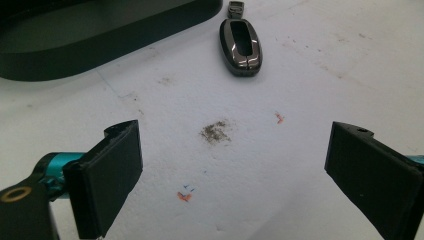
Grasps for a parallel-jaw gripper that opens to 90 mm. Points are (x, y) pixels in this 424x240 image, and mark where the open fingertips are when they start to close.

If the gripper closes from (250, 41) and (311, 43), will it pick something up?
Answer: No

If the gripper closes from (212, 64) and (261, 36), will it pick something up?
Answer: Yes

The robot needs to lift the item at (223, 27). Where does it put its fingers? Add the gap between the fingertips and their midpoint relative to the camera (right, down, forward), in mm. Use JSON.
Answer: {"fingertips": [[210, 50], [266, 50]], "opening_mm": 62, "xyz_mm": [29, -75, 234]}

